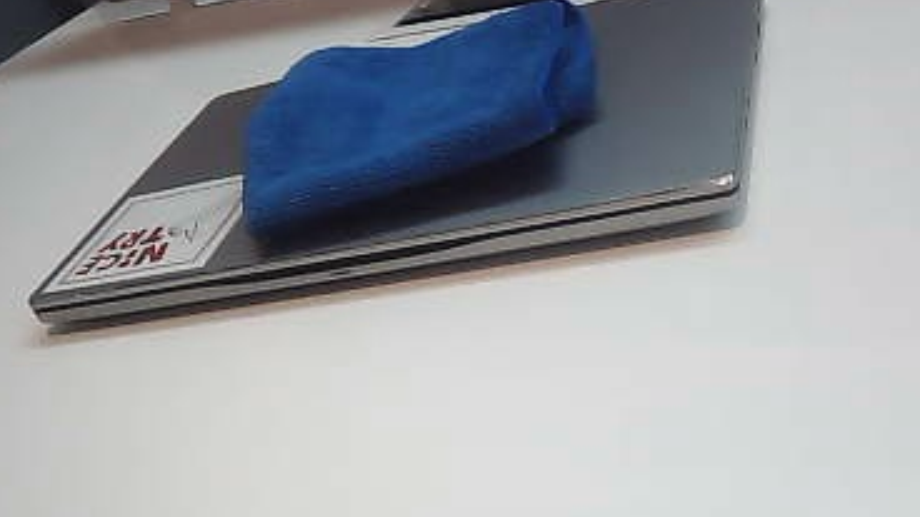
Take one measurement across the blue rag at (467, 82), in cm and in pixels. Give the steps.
Physical span ≈ 16.2 cm
Edges: (247, 162), (588, 39)
Apparent span = √((588 - 247)² + (162 - 39)²) = 363 px
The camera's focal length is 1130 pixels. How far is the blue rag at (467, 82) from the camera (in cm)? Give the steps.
Distance = focal length × physical span / apparent span = 1130 × 16.2 / 363 = 50.4 cm
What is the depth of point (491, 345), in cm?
39.7
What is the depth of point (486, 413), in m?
0.365
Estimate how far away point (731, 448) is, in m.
0.315
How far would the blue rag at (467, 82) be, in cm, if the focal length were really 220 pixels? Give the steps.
Distance = focal length × physical span / apparent span = 220 × 16.2 / 363 = 9.8 cm
